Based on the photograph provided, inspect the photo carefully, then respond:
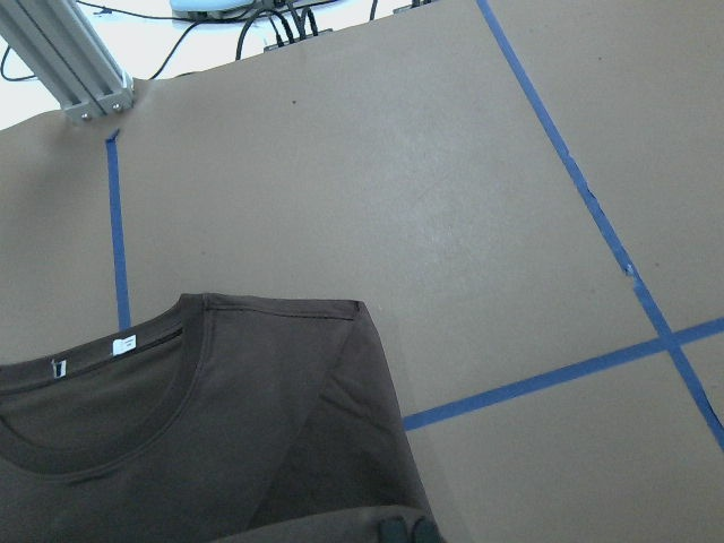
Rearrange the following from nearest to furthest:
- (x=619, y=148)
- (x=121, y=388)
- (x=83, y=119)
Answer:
(x=121, y=388)
(x=619, y=148)
(x=83, y=119)

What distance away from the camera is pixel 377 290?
42.0 cm

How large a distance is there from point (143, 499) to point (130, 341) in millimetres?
121

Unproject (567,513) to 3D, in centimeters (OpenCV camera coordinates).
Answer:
(13.2, 15.8, 33.8)

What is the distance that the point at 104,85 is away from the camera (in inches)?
19.51

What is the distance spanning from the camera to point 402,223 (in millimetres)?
444

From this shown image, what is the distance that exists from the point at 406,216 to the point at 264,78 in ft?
0.723

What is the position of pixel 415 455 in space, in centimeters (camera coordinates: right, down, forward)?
(3.6, 12.9, 36.4)

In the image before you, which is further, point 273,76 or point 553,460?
point 273,76

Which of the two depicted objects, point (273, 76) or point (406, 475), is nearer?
point (406, 475)

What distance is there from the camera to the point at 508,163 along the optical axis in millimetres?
457

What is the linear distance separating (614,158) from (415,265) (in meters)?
0.197

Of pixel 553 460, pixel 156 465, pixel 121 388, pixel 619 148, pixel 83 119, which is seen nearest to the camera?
pixel 553 460

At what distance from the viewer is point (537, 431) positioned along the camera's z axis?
0.362 m

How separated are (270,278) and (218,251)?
2.18 inches

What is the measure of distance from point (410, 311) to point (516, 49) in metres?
0.292

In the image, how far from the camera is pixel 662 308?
1.275 ft

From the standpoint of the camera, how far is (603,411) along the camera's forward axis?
1.190 ft

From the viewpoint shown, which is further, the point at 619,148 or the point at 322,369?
the point at 619,148

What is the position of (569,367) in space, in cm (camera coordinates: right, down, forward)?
(14.9, 7.0, 37.8)

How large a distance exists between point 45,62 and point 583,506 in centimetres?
55.2

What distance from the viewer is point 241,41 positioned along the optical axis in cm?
58.5

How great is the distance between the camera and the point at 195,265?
0.448 metres
